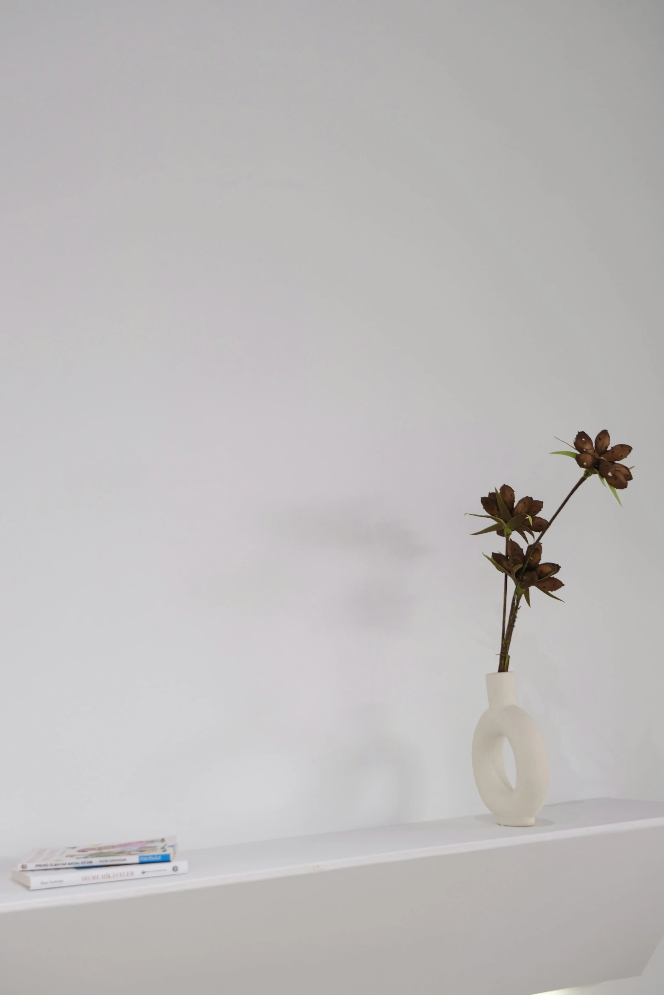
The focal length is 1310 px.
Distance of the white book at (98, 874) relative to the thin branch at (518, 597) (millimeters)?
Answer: Approximately 700 mm
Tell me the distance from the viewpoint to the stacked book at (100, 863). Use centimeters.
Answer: Approximately 156.9 cm
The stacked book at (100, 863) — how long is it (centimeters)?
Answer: Approximately 20.8 cm
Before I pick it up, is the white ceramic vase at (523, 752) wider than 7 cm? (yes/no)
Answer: Yes
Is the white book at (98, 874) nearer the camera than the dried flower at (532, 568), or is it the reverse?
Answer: The white book
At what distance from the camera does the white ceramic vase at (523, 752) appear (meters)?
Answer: Approximately 1.797 m
